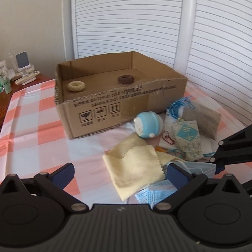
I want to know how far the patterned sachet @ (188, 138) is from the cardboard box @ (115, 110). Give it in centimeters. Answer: 12.8 centimeters
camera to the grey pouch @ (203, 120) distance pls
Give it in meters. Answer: 0.242 meters
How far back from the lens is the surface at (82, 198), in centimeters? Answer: 16.8 centimeters
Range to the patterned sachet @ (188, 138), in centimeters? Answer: 21.7 centimeters
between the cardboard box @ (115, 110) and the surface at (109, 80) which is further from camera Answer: the surface at (109, 80)
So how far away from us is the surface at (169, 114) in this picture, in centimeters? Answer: 27.8 centimeters
